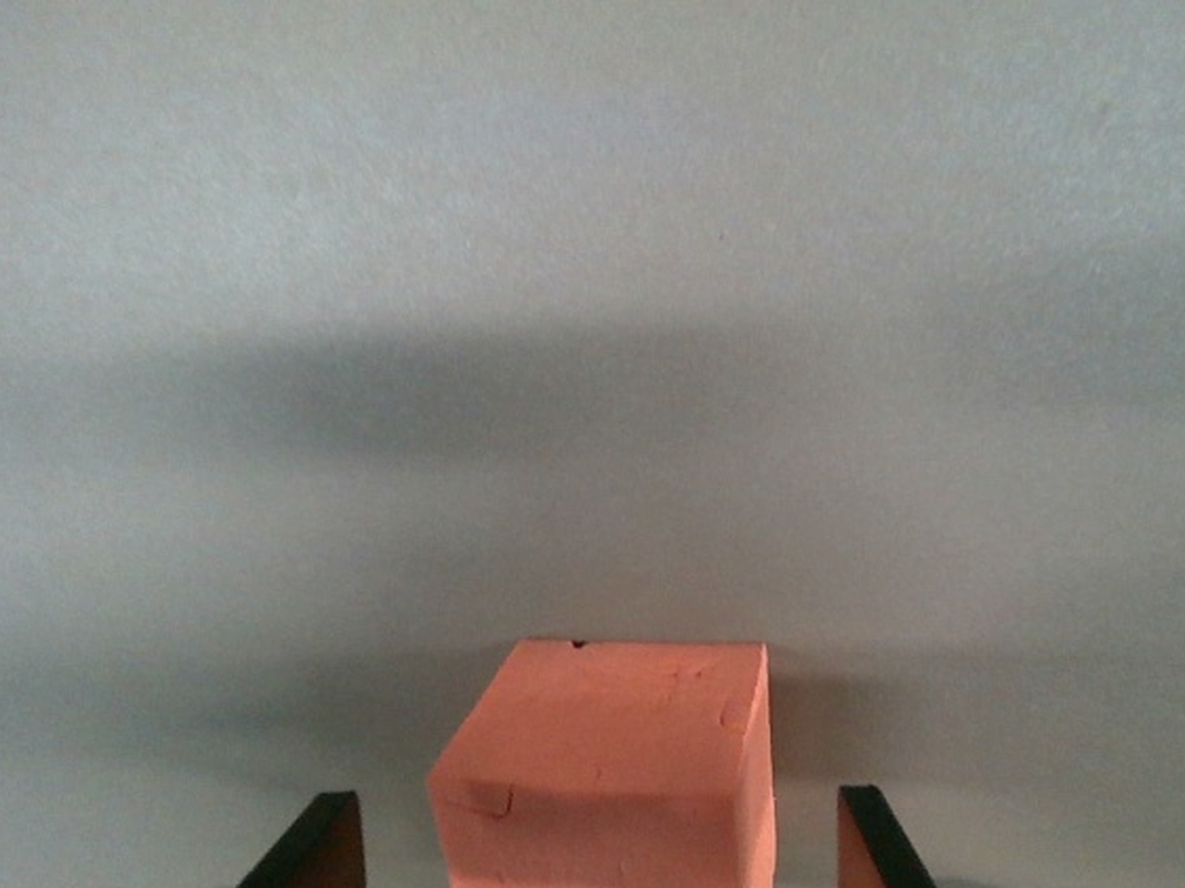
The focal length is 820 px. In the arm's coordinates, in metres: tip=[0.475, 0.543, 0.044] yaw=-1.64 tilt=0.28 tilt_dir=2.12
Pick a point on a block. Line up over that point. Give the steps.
Block: at (600, 790)
Spot straight below the gripper: (602, 804)
Gap right in the image ≈ 0.006 m
Gap up in the image ≈ 0.017 m
Image right, in the arm's axes = (cos(yaw), sin(yaw)) = (cos(-1.64), sin(-1.64)) = (-0.069, -0.998)
Image up, in the arm's axes = (-sin(yaw), cos(yaw)) = (0.998, -0.069)
Move = gap right * image right + gap up * image up = 0.006 * (-0.069, -0.998) + 0.017 * (0.998, -0.069) = (0.017, -0.007) m
Target = tip + move = (0.475, 0.543) + (0.017, -0.007) = (0.492, 0.536) m
Distance to move = sqrt(0.017^2 + (-0.007)^2) = 0.018 m
Lined up to begin with (within 0.02 m)? 0.018 < 0.02, so yes
